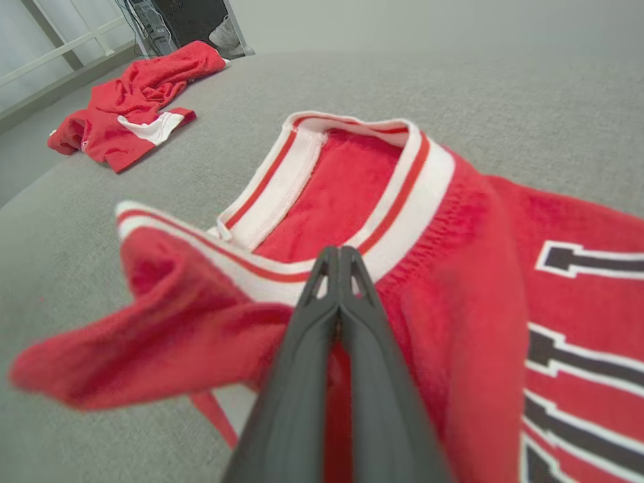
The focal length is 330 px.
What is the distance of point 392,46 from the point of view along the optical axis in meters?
0.656

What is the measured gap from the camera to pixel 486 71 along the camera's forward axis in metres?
0.261

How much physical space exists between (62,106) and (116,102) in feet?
8.150

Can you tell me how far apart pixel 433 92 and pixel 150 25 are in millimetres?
2144

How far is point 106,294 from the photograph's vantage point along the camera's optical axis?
0.203 metres

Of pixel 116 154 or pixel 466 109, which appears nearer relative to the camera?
pixel 466 109

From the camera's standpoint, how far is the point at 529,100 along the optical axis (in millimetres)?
208

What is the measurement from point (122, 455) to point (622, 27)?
0.671 meters

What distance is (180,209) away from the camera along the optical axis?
23.5 cm

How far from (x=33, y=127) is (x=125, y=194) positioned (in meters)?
2.545

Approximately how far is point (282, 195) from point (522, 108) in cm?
16.6

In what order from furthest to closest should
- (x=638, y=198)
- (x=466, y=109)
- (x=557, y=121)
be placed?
(x=466, y=109)
(x=557, y=121)
(x=638, y=198)

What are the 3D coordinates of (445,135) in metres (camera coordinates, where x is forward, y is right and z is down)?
(0.203, 0.079, -0.068)

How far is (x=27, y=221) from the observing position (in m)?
0.318

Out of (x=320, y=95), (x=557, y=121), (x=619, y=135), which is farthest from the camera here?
(x=320, y=95)

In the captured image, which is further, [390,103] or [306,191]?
[390,103]

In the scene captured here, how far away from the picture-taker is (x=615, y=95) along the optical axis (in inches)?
7.52

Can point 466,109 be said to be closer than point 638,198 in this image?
No

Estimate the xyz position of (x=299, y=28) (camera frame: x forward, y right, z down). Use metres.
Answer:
(0.793, -0.055, -0.522)

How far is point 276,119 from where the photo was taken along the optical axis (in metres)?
0.289

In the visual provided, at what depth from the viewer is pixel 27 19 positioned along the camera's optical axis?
6.979 ft

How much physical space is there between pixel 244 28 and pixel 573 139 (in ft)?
3.310

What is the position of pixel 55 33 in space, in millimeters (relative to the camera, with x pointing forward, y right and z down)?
(2258, -1845, -1436)
